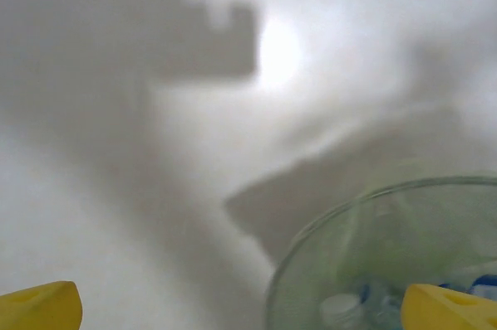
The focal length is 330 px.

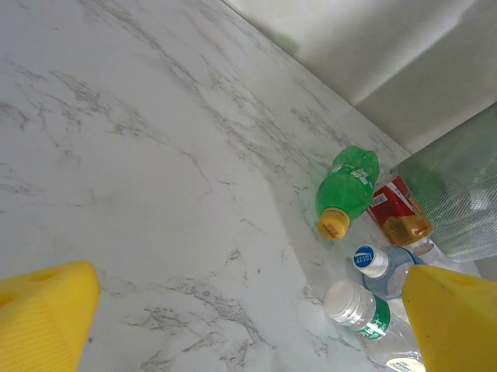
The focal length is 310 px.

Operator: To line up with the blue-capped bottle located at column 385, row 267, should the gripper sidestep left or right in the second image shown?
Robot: Right.
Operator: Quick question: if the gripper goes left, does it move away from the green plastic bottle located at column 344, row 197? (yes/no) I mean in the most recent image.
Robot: Yes.
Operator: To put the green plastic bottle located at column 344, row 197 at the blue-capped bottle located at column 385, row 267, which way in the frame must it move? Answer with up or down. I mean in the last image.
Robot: Down.
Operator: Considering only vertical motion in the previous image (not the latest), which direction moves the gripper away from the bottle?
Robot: Up.
